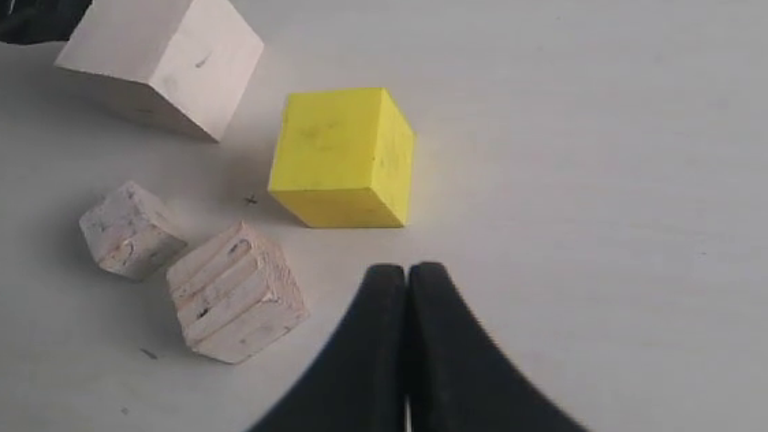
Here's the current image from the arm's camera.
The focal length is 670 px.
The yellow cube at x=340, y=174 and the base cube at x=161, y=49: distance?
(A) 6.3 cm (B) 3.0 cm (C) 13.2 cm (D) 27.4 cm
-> C
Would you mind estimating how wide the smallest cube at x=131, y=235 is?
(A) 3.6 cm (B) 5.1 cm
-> B
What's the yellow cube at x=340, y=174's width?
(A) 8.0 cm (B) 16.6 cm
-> A
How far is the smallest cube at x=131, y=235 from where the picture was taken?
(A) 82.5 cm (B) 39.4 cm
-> B
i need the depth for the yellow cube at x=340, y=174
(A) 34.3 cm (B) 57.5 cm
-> A
